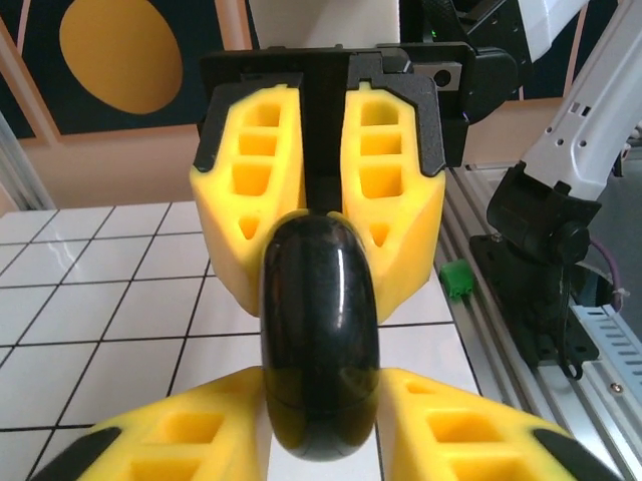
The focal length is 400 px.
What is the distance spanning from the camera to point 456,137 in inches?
5.81

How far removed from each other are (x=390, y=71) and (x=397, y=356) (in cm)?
33.7

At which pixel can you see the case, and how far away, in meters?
[319, 342], 0.061 meters

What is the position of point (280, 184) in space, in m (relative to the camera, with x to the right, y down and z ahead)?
(-0.009, -0.014, 0.097)

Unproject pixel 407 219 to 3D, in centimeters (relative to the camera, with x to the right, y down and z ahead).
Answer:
(2.0, -0.5, 8.8)

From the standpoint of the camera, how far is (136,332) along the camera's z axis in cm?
45.5

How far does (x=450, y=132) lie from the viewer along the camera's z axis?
14.6cm

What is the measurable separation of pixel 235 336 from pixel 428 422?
40.1 centimetres

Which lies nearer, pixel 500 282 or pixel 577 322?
pixel 577 322

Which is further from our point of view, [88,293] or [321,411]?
[88,293]

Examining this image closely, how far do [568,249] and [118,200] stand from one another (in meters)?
0.72

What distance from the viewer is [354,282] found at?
0.07m

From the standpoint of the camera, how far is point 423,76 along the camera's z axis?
116 millimetres

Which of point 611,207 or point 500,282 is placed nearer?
point 500,282

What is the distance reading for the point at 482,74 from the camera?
206mm

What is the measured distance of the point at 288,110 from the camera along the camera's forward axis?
11.1 centimetres

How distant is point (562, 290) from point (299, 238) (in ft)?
1.41

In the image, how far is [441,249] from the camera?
0.54 m
